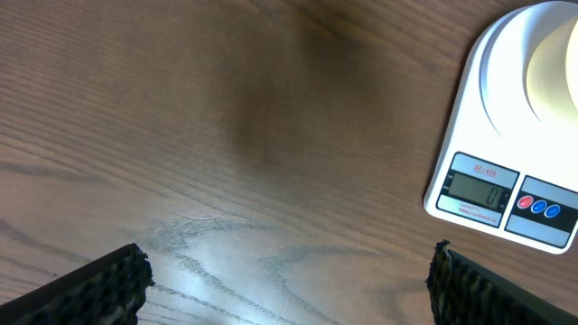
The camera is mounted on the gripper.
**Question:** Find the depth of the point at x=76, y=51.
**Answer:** 9.5 in.

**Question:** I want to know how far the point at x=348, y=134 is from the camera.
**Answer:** 10.6 in.

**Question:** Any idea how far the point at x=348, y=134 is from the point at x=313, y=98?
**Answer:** 1.8 in.

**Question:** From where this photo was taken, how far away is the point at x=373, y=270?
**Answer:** 10.6 in.

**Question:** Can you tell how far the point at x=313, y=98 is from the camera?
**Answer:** 10.4 in.

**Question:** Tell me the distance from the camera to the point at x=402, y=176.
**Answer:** 10.8 in.

